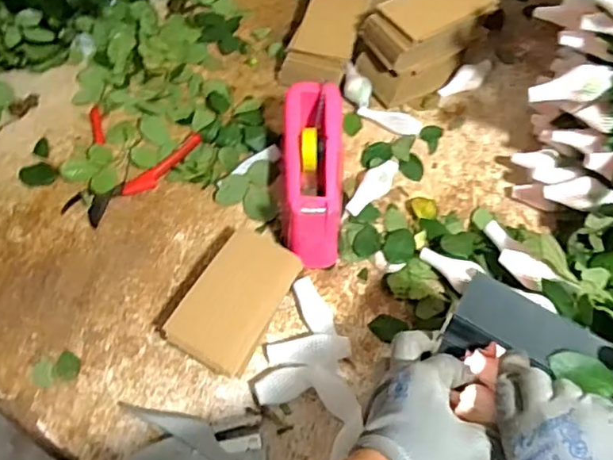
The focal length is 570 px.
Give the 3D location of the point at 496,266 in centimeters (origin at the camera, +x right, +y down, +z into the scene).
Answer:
(21.0, 4.0, 63.5)

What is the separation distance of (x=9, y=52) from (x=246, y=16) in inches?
13.60

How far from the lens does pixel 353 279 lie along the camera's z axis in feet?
2.21

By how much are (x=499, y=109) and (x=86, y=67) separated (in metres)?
0.60

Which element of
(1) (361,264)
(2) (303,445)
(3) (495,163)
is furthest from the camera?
(3) (495,163)

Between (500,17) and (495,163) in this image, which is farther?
(500,17)

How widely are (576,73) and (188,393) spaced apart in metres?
0.52

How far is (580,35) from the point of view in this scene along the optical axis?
1.849ft

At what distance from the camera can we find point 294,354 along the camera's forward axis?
629 mm

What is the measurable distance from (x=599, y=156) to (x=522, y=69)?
0.26 meters

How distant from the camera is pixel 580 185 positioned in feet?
2.10

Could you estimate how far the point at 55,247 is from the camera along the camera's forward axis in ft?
2.25

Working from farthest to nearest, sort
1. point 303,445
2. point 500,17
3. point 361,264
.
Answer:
point 500,17, point 361,264, point 303,445

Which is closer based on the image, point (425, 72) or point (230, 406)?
point (230, 406)

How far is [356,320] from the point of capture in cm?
65.5

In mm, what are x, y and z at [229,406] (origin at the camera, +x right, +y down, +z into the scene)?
(-79, 180, 610)

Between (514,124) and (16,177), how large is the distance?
66.8cm

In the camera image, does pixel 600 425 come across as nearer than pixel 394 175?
Yes

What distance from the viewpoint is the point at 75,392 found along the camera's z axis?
613 mm

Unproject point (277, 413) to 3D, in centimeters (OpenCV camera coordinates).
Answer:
(-3.0, 18.7, 60.8)

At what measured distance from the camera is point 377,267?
0.68 metres

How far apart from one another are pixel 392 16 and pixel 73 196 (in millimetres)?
468

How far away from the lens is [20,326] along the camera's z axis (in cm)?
64.0
